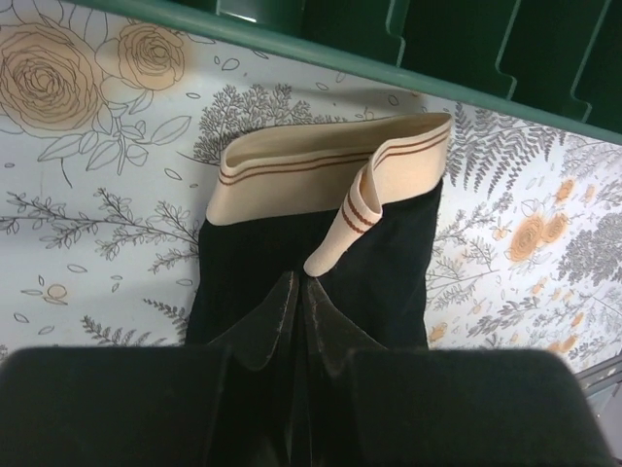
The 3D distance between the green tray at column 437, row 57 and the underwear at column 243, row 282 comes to 6 in.
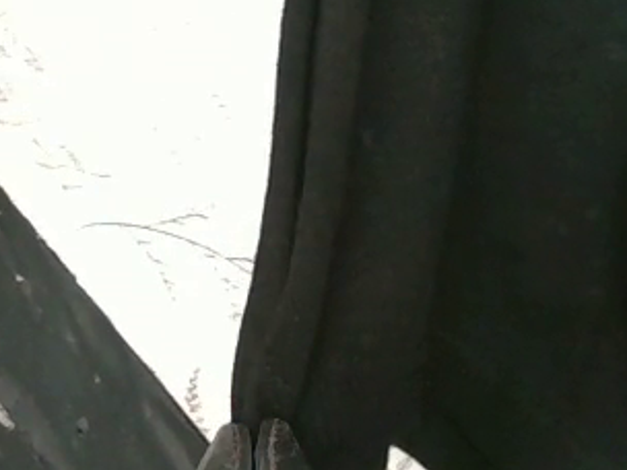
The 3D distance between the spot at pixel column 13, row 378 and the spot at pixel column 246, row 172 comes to 5 in.
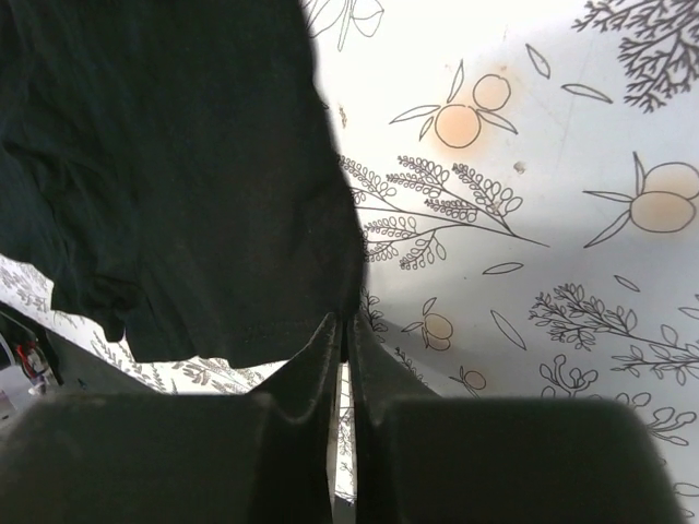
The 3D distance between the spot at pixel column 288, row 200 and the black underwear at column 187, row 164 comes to 2 in.
